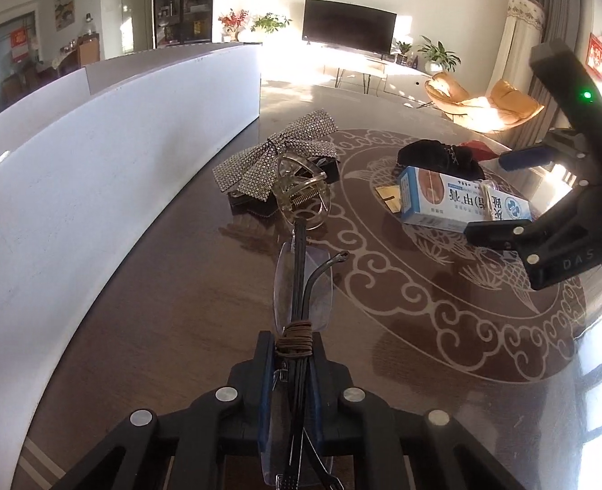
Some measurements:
From the viewpoint of this photo, the spot at (x=439, y=267) is 174 mm away.
The spot at (x=157, y=46) appears at a camera distance of 2428 mm.
The straight-line distance between the spot at (x=334, y=118) and the spot at (x=284, y=482) is 377 mm.
The z-distance from the camera to the spot at (x=486, y=427) is 99 mm.
The estimated depth of the spot at (x=334, y=118) from the camera is 346 mm.
